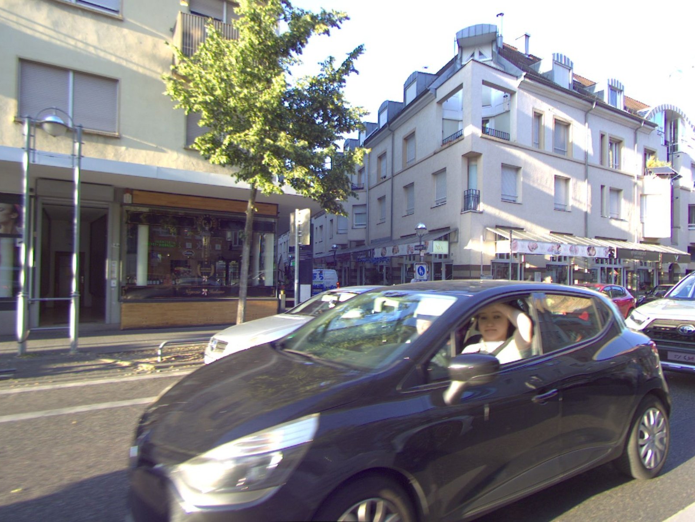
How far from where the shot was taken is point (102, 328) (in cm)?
1072

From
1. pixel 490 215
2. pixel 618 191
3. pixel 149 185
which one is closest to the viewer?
pixel 149 185

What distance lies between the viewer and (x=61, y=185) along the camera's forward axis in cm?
1010

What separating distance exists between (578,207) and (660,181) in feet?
24.7

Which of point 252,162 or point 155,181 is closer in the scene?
point 252,162

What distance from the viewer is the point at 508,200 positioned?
65.8ft

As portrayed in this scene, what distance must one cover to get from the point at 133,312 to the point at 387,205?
715 inches

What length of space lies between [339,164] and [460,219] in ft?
36.8

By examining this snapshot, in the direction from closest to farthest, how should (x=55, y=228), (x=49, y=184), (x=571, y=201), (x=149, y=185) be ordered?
1. (x=49, y=184)
2. (x=149, y=185)
3. (x=55, y=228)
4. (x=571, y=201)

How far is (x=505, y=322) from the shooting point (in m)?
3.18

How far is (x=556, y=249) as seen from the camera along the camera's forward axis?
19.8 metres

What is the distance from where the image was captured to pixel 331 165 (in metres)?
8.91

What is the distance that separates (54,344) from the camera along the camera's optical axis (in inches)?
334

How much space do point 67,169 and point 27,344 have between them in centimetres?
381

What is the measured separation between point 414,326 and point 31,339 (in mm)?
9430

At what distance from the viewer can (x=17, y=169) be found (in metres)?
9.46

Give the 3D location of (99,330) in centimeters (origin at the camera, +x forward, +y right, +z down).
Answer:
(1055, -632, 169)

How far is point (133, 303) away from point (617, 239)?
969 inches

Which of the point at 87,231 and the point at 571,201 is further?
the point at 571,201

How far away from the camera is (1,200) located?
31.9 ft

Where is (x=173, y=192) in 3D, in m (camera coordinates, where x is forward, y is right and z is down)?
(11.84, -4.90, -1.86)

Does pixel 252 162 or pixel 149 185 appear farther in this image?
pixel 149 185

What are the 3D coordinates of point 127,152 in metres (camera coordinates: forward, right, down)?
(11.24, -5.93, -2.82)
